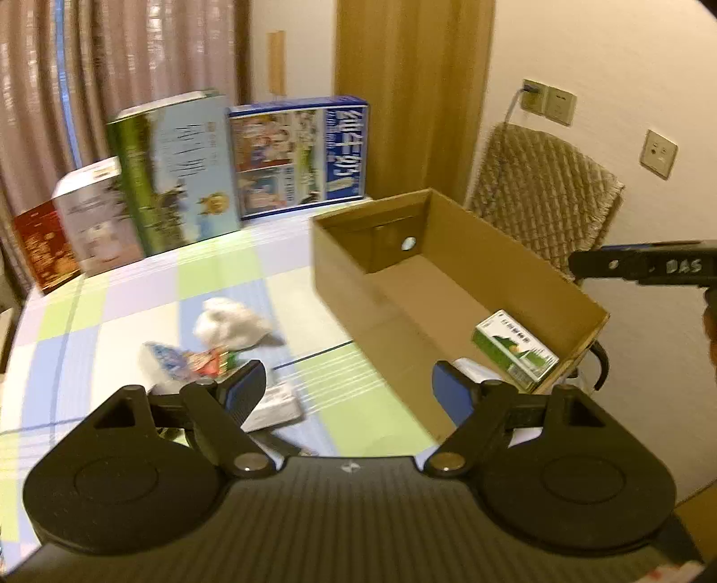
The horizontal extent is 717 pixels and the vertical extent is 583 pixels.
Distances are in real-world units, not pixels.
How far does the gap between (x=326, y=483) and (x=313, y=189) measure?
64.4 cm

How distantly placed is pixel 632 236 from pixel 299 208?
0.777m

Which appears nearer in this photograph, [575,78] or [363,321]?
[363,321]

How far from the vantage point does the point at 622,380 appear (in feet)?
2.221

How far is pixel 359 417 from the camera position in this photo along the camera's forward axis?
13.35 inches

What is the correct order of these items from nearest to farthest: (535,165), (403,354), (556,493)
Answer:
1. (556,493)
2. (403,354)
3. (535,165)

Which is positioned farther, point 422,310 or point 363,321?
point 422,310

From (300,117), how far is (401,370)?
46.6 centimetres

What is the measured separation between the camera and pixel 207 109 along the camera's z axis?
16.98 inches

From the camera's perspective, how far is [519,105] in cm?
73.1

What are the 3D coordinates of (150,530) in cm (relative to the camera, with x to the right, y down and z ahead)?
(-3.3, 4.0, 3.6)

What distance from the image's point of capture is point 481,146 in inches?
35.21

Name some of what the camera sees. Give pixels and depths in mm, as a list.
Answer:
- colourful packet (179, 358): 343 mm
- bench (134, 309): 433 mm
- crumpled white wad (233, 320): 361 mm
- flat white pack (275, 401): 313 mm
- green box (515, 350): 381 mm
- cardboard carton (452, 273): 519 mm

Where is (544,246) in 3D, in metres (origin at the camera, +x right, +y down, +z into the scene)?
(0.493, -0.094, 0.758)

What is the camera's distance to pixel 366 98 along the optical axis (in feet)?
2.190

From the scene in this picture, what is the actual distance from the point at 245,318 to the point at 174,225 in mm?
285

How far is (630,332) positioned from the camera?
2.099 ft

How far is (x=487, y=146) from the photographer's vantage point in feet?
2.690
